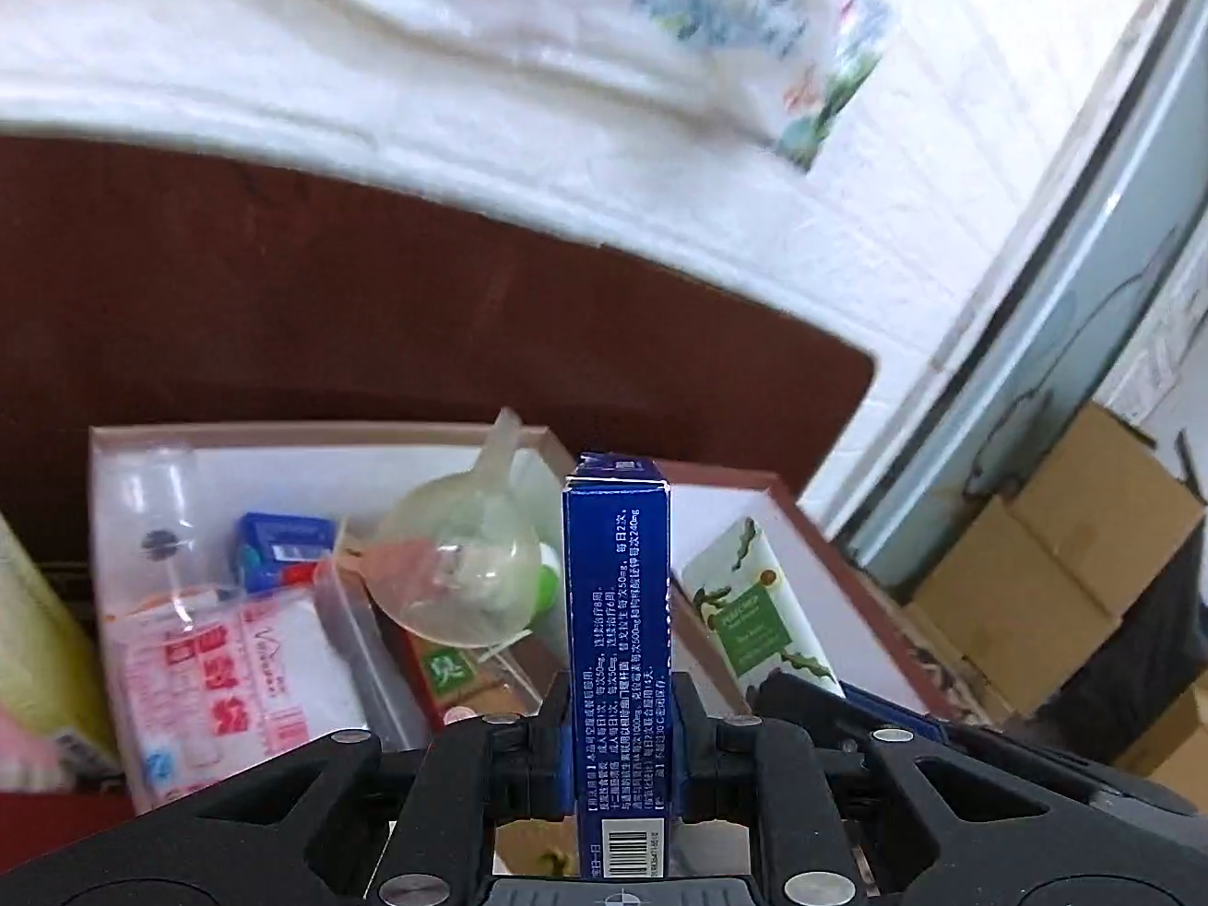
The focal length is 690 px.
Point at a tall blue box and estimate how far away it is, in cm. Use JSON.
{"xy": [617, 639], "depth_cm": 11.1}
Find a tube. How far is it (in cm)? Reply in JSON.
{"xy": [760, 610], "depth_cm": 22.1}
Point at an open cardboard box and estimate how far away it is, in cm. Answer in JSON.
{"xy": [127, 445], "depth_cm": 24.2}
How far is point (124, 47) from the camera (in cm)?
17.2
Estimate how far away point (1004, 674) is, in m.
1.189
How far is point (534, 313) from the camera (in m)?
0.368
